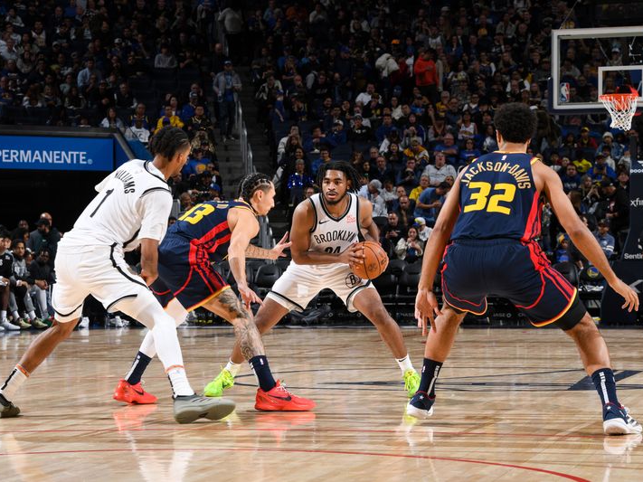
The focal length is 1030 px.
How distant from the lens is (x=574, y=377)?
27.0 ft

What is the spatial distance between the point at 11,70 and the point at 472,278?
18666mm

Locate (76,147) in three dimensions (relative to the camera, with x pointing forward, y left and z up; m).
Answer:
(19.62, 4.67, 1.78)

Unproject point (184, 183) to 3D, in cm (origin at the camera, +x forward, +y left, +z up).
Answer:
(1886, 250, 106)

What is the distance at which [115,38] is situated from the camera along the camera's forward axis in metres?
23.4

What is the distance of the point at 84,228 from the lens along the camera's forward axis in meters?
6.29

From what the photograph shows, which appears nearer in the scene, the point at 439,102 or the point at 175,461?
the point at 175,461

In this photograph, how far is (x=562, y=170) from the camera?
59.9ft

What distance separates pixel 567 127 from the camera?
1980 cm

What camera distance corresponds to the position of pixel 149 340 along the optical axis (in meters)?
7.01

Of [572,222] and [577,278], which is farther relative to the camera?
[577,278]

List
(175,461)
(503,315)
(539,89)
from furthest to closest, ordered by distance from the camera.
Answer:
(539,89) > (503,315) > (175,461)

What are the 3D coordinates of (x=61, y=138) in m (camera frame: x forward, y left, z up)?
(19.46, 4.92, 1.93)

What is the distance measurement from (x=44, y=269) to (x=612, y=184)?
982 centimetres

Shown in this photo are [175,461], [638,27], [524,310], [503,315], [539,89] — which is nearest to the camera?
[175,461]

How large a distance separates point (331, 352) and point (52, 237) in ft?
27.0

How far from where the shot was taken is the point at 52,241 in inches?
704

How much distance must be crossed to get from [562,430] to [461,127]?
14.6m

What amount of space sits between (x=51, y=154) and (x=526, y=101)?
9155 mm

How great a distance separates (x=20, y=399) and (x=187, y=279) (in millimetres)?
1498

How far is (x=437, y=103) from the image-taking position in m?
21.1

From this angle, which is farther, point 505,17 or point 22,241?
point 505,17

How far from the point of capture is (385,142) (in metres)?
19.8
